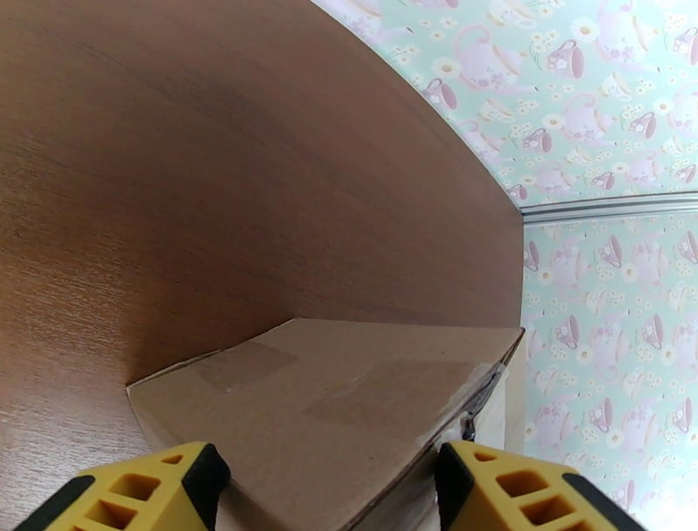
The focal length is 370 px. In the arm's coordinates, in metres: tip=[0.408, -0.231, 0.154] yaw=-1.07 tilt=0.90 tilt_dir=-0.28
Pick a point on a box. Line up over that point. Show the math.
Box: at (325, 416)
Going straight down, the gripper lands at: (338, 456)
Offset right in the picture ≈ 0.017 m (measured in the arm's xy plane; from this camera angle, the point appears left of the landing spot)
Offset up in the picture ≈ 0.003 m
Picture right, in the arm's axes = (cos(yaw), sin(yaw)) = (cos(-1.07), sin(-1.07)) = (0.480, -0.877)
Picture up, in the arm's axes = (-sin(yaw), cos(yaw)) = (0.877, 0.480)
Move = offset right × picture right + offset up × picture up = 0.017 × (0.480, -0.877) + 0.003 × (0.877, 0.480) = (0.011, -0.013) m
Goal = tip + move = (0.408, -0.231) + (0.011, -0.013) = (0.419, -0.244) m
Length of the move = √(0.011² + (-0.013)²) = 0.017 m
Lined up already (within 0.02 m)? 0.017 < 0.02, so yes
